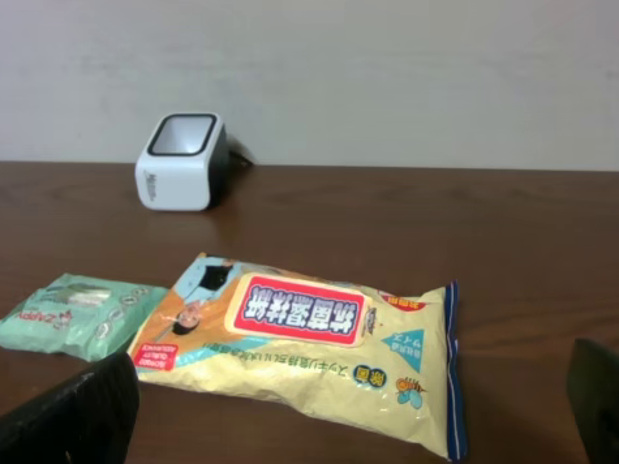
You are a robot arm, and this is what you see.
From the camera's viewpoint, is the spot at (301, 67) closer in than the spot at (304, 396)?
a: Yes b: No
b
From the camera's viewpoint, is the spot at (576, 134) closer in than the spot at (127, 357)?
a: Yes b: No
b
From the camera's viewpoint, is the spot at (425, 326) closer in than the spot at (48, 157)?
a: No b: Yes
b
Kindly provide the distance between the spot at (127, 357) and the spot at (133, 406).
11 millimeters.
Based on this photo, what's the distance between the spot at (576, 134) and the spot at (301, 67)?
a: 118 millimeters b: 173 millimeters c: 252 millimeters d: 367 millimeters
d
